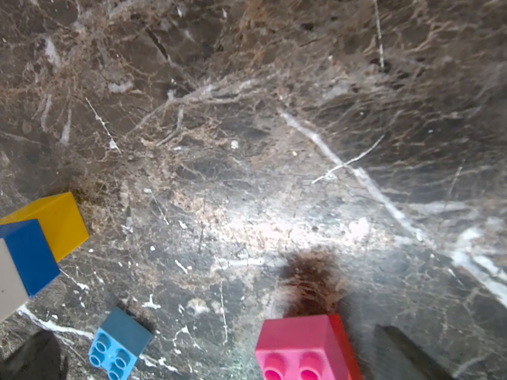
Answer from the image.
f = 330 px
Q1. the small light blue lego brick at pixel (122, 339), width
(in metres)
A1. 0.032 m

